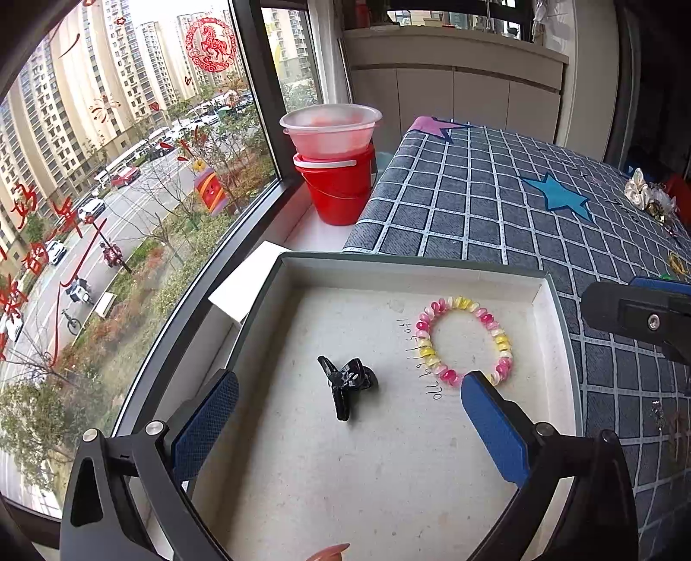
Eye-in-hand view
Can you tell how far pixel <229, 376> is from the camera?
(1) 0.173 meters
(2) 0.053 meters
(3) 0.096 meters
3

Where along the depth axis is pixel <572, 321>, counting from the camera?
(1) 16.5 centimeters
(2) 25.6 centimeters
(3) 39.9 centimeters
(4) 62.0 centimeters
1

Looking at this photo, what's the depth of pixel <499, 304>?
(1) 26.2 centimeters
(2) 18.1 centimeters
2

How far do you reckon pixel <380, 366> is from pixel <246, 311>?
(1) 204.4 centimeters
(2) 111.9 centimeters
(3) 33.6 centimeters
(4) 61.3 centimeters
4

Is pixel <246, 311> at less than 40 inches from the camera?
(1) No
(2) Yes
2

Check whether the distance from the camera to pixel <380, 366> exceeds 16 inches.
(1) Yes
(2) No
2

